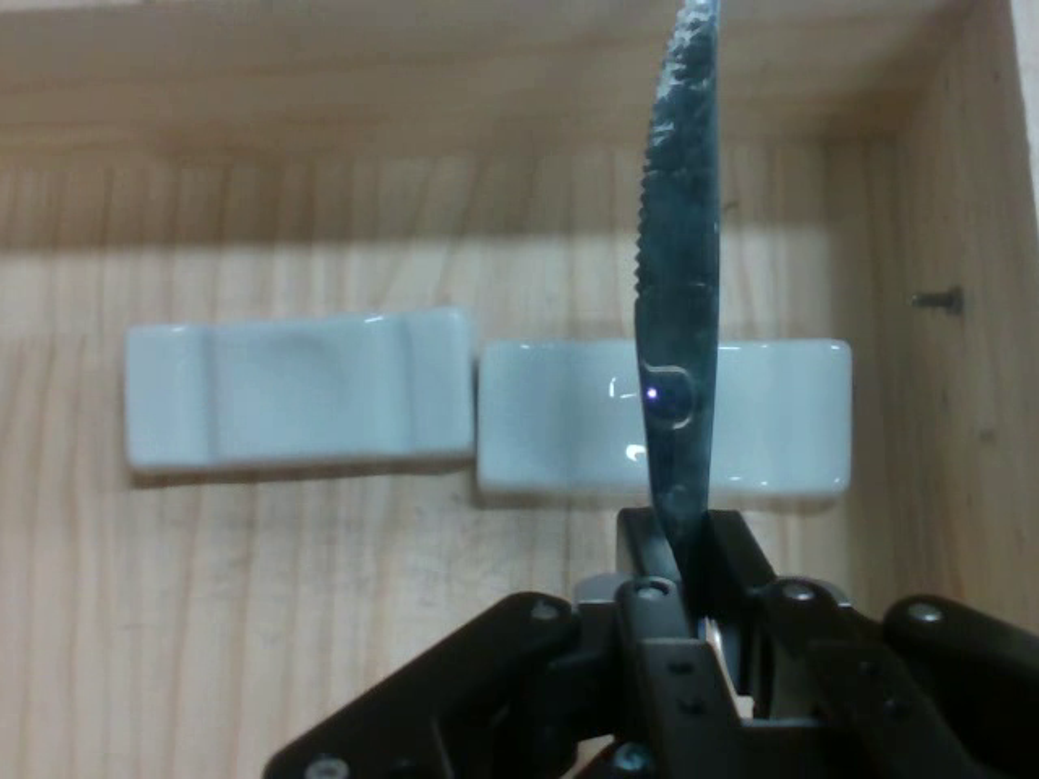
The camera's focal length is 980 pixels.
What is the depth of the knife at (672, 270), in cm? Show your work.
True span ≈ 1.4 cm
Edges: (637, 270), (718, 272)
Span in pixels = √((718 - 637)² + (272 - 270)²) = 81 px
Distance = focal length · true span / span in pixels = 980 · 1.4 / 81 = 16.9 cm
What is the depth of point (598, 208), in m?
0.319
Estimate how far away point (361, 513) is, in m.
0.305
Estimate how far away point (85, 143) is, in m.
0.321
